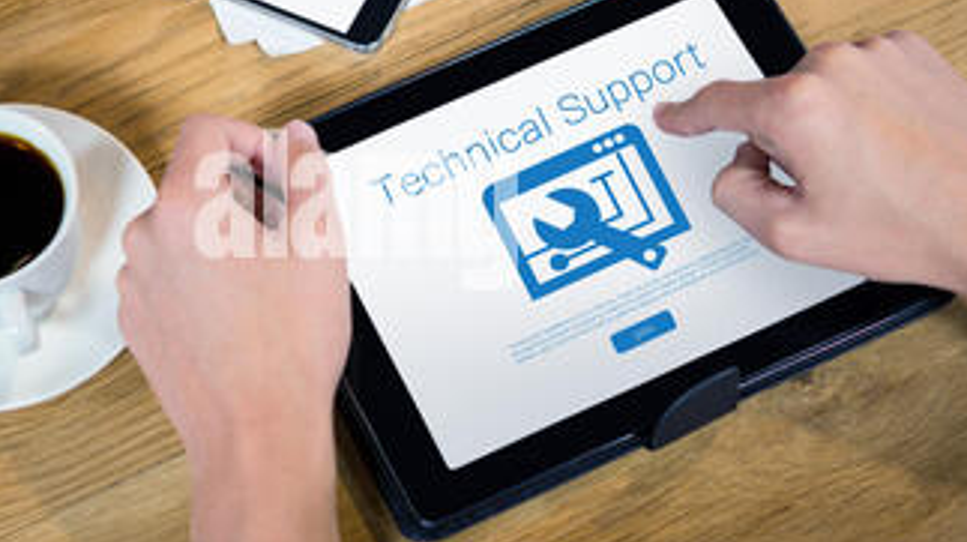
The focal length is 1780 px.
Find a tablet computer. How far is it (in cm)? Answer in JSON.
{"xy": [567, 253], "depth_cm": 72.5}
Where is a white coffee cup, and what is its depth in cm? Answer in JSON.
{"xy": [4, 291], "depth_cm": 67.7}
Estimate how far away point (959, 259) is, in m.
0.70
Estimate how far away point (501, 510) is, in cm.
70.5
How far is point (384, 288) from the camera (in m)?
0.72
